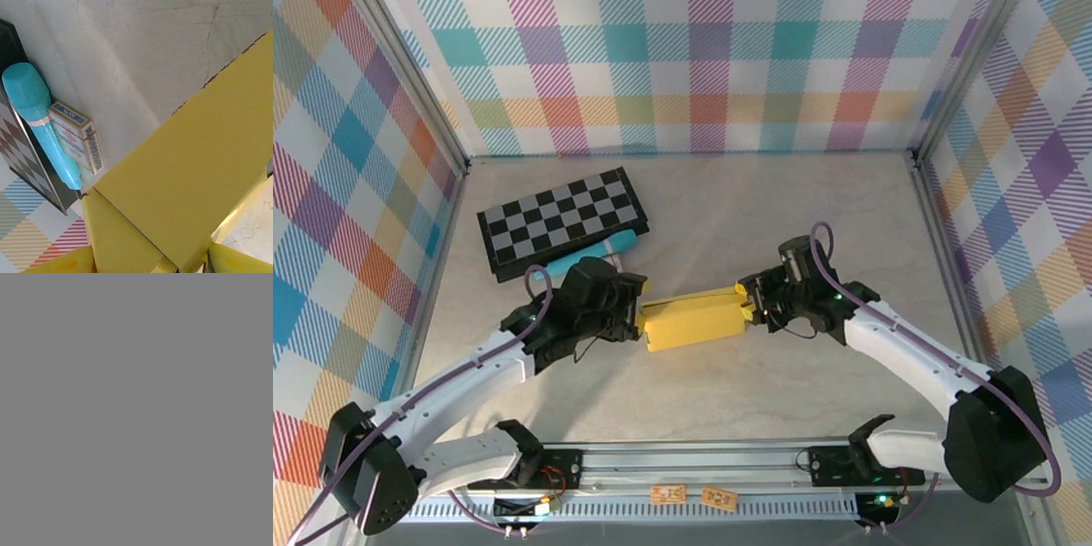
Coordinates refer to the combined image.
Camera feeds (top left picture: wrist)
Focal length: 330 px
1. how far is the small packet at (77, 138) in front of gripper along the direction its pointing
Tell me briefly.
I'd say 275 mm.
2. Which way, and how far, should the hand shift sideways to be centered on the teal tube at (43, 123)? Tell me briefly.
Roughly 129 mm left for the teal tube at (43, 123).
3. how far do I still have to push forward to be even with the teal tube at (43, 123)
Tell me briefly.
297 mm in the pointing direction.
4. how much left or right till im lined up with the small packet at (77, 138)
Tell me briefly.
83 mm left, more or less.
